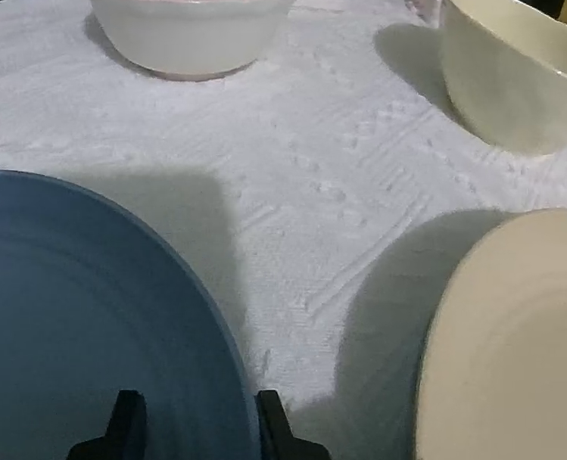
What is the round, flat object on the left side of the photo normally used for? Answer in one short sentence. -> It is normally used for serving and eating food.
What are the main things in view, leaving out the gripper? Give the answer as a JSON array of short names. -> ["blue plate", "cream plate", "white bowl", "cream bowl", "white tablecloth"]
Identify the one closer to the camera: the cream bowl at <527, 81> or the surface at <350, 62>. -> The cream bowl at <527, 81>
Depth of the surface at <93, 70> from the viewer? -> ~9.2 inches
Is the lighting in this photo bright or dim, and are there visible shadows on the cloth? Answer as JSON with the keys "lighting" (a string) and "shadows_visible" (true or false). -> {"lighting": "dim", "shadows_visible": true}
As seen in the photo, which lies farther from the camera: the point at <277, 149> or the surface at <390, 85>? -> The surface at <390, 85>
